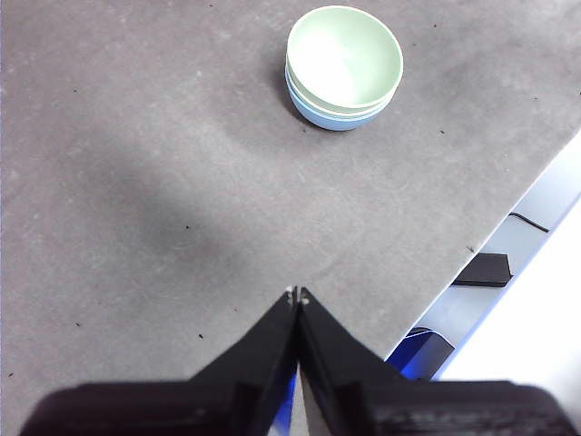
Prompt: From the camera's viewpoint, is the point at (559, 38) closer in than the point at (188, 77)?
Response: No

Prompt: Which of these two is further from the camera: the point at (282, 301), the point at (478, 265)?
Response: The point at (478, 265)

Prompt: How far is the point at (429, 77) from me, looking through this camera? No need to be exact.
Response: ~59 cm

Prompt: Based on this photo, what's the distance between the point at (429, 77) and the point at (411, 21)? No need to be exact.
Response: ~11 cm

